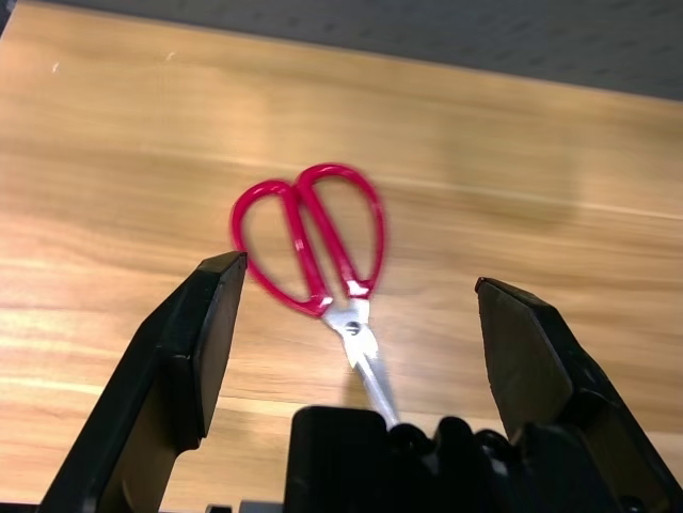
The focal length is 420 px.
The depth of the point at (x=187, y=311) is 9 centimetres.
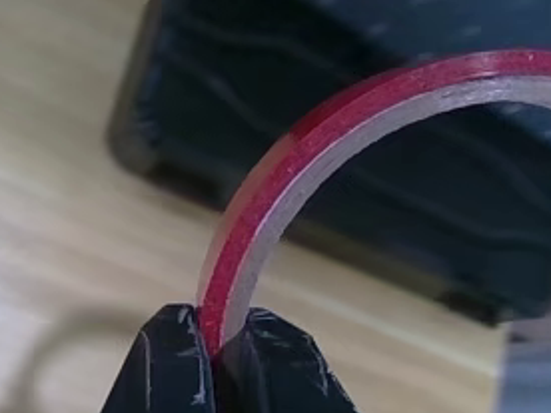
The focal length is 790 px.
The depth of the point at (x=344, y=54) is 31 centimetres.
